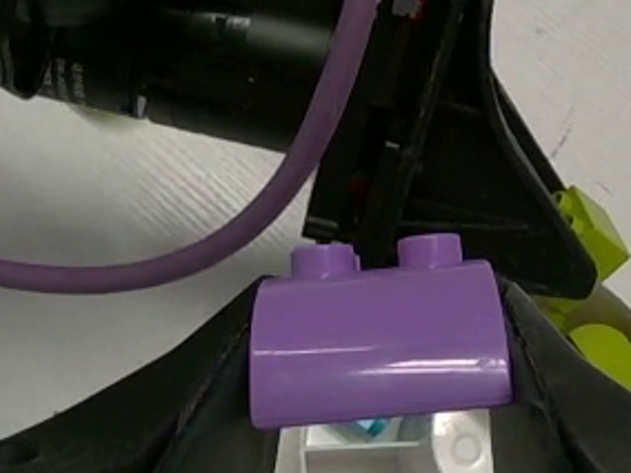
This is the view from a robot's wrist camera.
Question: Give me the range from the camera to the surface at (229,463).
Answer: Depth: 0.101 m.

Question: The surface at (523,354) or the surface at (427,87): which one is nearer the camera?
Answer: The surface at (523,354) is in front.

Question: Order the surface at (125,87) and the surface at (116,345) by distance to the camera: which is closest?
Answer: The surface at (125,87), by the look of it.

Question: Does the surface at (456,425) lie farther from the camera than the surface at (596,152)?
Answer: Nope.

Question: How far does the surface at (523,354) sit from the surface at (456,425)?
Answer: 0.197 m or so.

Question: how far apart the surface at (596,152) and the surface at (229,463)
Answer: Roughly 0.394 m in a straight line.

